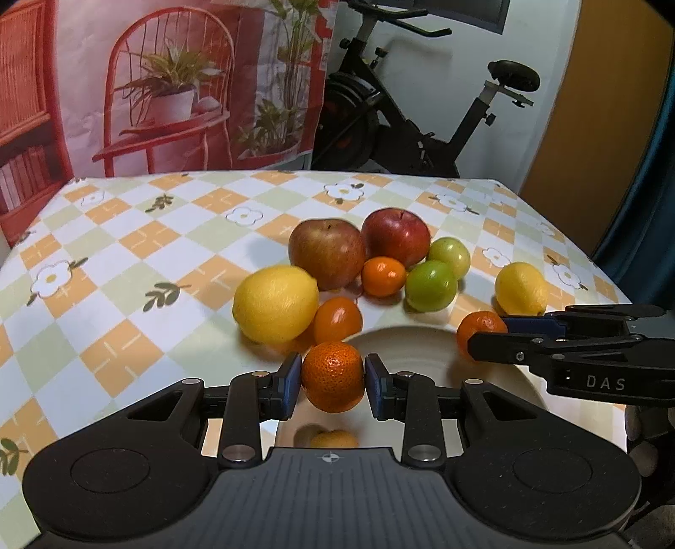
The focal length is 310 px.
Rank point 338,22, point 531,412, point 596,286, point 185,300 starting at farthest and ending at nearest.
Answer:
point 338,22 > point 596,286 > point 185,300 > point 531,412

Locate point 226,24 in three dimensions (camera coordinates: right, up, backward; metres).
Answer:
(-0.298, 0.738, -0.627)

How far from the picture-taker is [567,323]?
17.3cm

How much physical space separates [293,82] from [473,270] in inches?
40.97

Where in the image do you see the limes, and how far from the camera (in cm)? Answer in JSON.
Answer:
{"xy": [439, 279], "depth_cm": 26.1}

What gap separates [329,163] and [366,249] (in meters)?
1.29

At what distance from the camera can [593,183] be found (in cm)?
64.7

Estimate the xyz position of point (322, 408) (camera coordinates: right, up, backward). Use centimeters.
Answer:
(-0.5, -6.0, -14.6)

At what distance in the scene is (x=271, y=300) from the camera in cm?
20.5

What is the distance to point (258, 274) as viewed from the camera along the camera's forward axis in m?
0.22

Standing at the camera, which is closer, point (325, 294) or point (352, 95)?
point (325, 294)

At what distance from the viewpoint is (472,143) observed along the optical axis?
128.7 cm

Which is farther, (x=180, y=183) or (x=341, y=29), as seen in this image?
(x=341, y=29)

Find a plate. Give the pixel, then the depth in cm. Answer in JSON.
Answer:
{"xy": [422, 351], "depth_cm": 23.4}

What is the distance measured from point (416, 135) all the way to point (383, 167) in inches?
14.70

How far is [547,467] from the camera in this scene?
0.147ft

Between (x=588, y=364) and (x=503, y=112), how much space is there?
4.797 ft

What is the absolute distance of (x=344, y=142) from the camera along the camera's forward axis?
1.34 meters

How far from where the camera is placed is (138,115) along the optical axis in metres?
0.59
